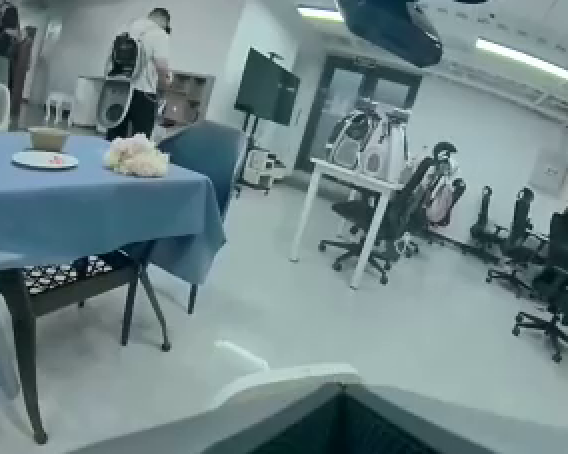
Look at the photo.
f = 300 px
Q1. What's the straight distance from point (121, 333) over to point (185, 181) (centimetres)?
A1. Somewhere around 69 cm.

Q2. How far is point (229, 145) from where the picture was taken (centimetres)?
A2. About 125 cm.

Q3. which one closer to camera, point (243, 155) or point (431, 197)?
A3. Point (243, 155) is closer.

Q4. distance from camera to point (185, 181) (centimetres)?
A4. Close to 81 cm.

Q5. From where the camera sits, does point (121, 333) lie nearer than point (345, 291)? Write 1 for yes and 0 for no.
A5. 1

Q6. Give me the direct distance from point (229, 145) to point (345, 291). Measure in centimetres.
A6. I get 120 cm.

